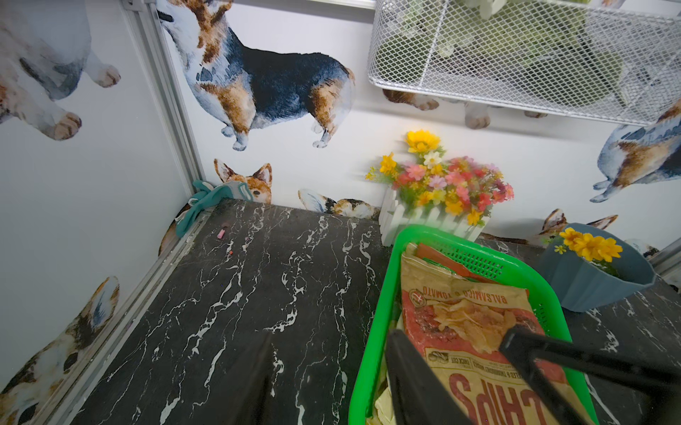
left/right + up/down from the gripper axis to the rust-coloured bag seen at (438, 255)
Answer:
Right: 7.8 inches; down: 7.5 inches
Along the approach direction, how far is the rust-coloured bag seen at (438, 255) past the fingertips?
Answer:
11.7 inches
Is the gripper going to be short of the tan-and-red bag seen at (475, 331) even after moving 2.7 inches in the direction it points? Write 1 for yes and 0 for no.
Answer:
1
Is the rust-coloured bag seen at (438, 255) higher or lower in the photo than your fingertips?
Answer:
Higher
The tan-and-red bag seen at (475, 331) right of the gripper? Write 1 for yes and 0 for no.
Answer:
1
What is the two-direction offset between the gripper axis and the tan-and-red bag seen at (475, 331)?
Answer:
Right: 8.1 inches; down: 8.6 inches
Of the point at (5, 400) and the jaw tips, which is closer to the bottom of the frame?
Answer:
The point at (5, 400)
